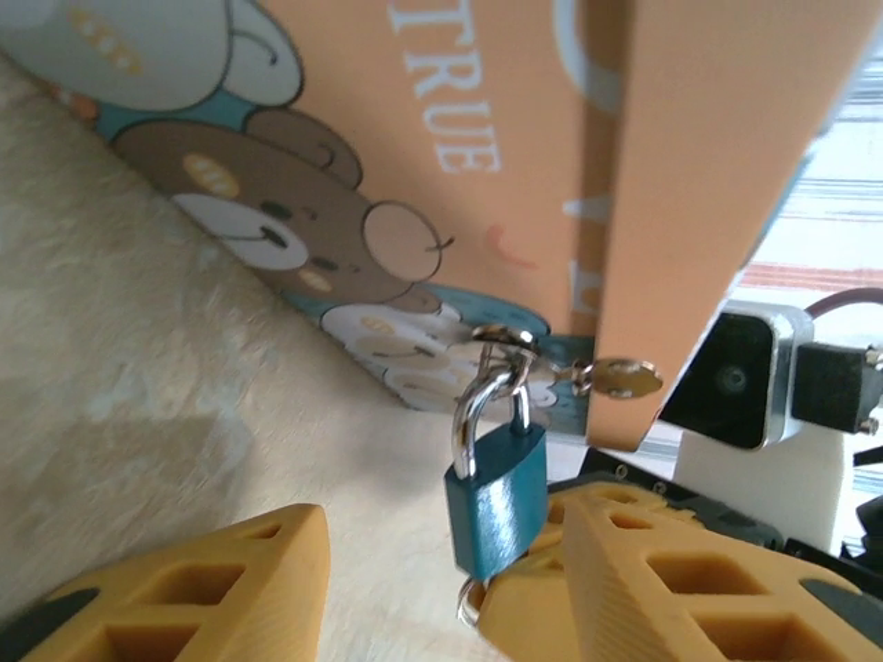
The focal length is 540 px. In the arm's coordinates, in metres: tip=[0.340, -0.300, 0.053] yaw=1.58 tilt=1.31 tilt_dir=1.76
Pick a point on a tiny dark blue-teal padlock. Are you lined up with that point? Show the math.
Tiny dark blue-teal padlock: pixel (497, 504)
Going straight down, the gripper lands at: (254, 496)
Offset right in the image ≈ 0.009 m
Offset up in the image ≈ 0.002 m
Image right, in the arm's axes = (cos(yaw), sin(yaw)) = (cos(1.58), sin(1.58)) = (-0.009, 1.000)
Image up, in the arm's axes = (-sin(yaw), cos(yaw)) = (-1.000, -0.009)
Move = offset right × image right + offset up × image up = 0.009 × (-0.009, 1.000) + 0.002 × (-1.000, -0.009) = (-0.002, 0.009) m
New position = tip + move = (0.340, -0.300) + (-0.002, 0.009) = (0.338, -0.291) m
Length of the move = √((-0.002)² + 0.009²) = 0.009 m
Lined up (within 0.02 m)? 0.009 < 0.02, so yes
